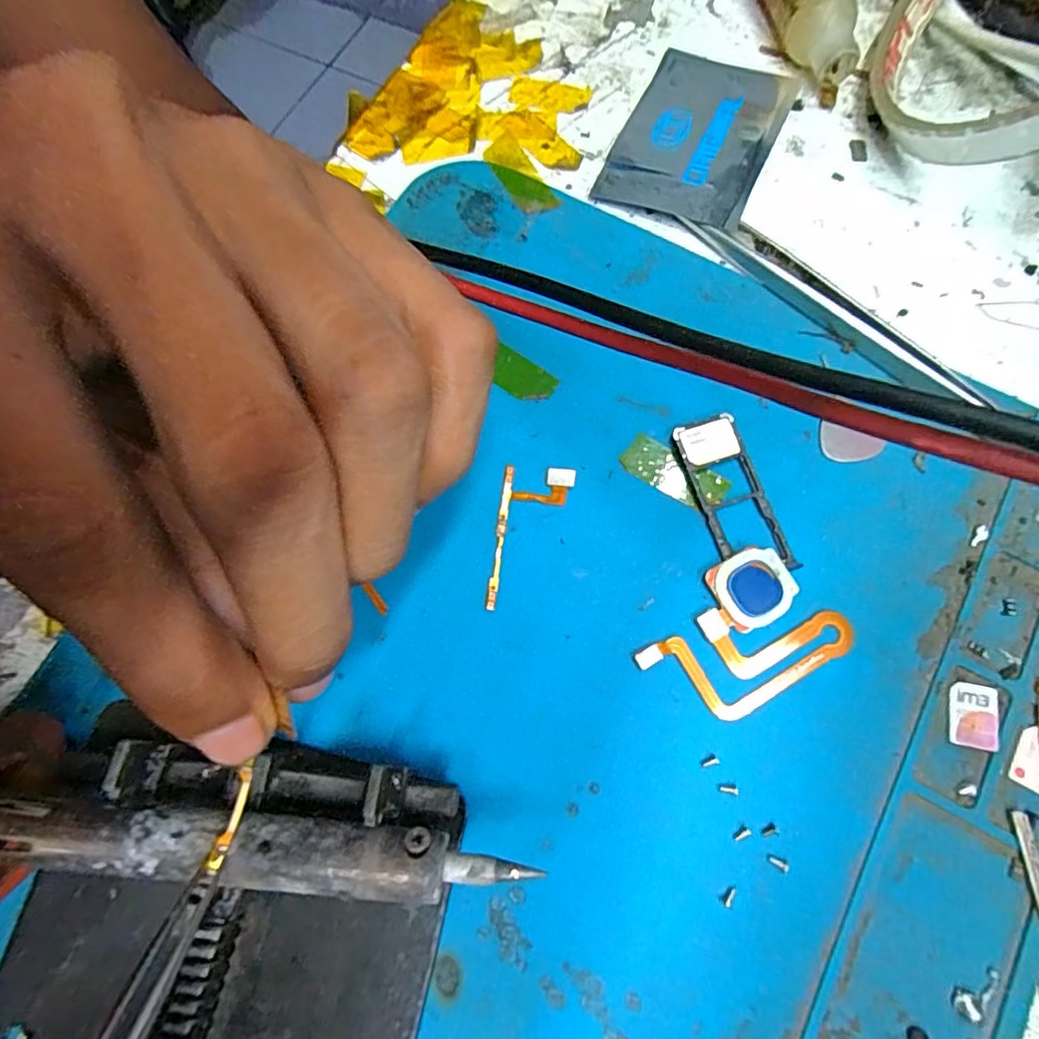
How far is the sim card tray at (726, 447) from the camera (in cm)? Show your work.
Opposite edges: (717, 415), (789, 569)
True span ≈ 3.8 cm
Span in pixels = √((789 − 717)² + (569 − 415)²) = 170 px
Focal length ≈ 570 px
Distance from the camera = focal length × true span / span in pixels = 570 × 3.8 / 170 = 12.7 cm
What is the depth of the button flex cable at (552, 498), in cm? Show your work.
Opposite edges: (512, 465), (488, 612)
True span ≈ 3.3 cm
Span in pixels = √((512 − 488)² + (612 − 465)²) = 149 px
Distance from the camera = focal length × true span / span in pixels = 570 × 3.3 / 149 = 12.6 cm
